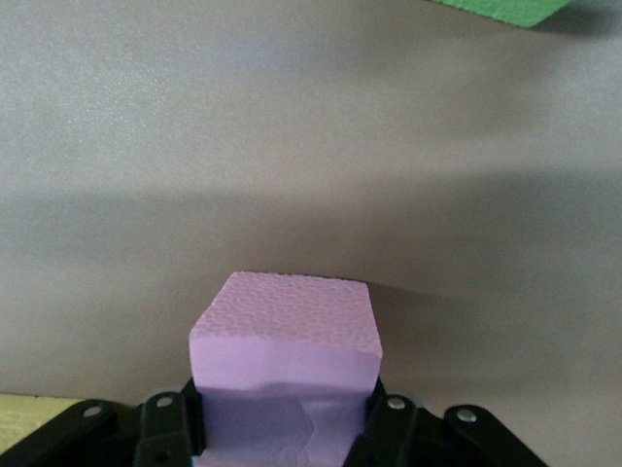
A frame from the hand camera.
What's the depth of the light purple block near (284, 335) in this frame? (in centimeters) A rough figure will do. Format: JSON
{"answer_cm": 12}
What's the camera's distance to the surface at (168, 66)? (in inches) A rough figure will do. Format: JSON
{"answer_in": 6}
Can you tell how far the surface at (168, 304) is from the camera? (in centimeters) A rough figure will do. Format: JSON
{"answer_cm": 17}
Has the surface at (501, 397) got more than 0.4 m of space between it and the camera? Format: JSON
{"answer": false}
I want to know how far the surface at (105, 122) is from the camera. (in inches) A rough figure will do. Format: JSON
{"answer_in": 6}
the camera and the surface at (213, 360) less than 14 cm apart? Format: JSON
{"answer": true}
